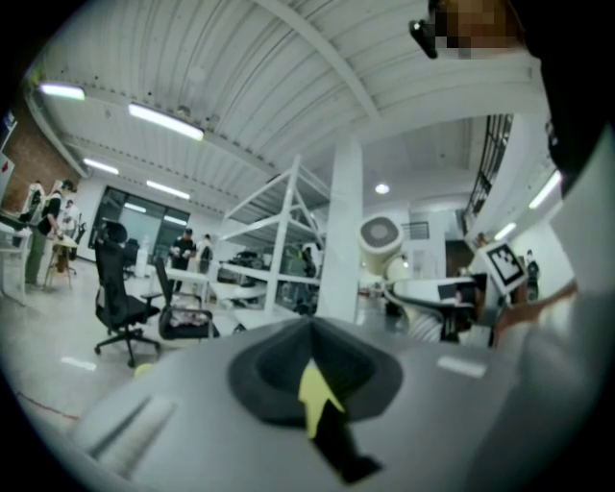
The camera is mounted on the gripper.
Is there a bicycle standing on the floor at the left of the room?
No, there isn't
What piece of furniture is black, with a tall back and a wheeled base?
An office chair
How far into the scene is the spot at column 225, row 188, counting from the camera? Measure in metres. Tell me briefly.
About 3.45 metres.
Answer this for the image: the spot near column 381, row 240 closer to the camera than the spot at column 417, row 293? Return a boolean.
false
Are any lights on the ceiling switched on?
Yes, several are lit
